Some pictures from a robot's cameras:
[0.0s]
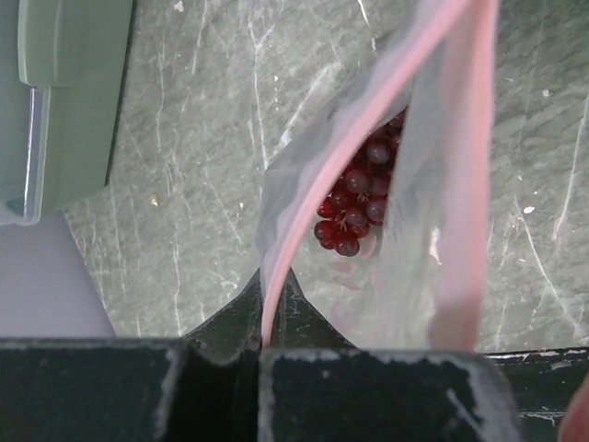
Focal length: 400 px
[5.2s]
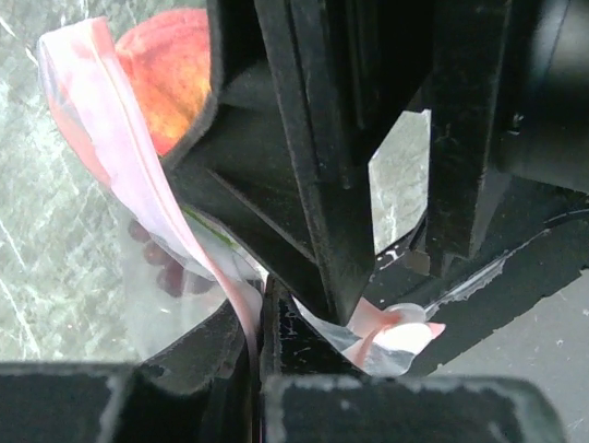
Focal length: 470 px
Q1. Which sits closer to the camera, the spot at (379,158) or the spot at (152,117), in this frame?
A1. Should be the spot at (152,117).

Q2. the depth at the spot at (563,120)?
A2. Around 7.9 cm.

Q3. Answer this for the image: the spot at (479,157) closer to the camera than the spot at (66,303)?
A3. yes

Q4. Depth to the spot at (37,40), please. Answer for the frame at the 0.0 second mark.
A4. 34.4 cm or so.

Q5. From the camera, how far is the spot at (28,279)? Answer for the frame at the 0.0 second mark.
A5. About 55.7 cm from the camera.

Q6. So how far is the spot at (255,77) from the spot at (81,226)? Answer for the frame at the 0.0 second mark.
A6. roughly 36.2 cm

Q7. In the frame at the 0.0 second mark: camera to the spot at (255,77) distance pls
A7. Roughly 40.8 cm from the viewpoint.

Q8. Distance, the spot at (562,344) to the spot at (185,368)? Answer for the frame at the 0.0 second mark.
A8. Roughly 41.9 cm.

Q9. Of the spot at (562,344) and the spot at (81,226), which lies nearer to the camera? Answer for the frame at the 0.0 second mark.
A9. The spot at (562,344) sits closer.

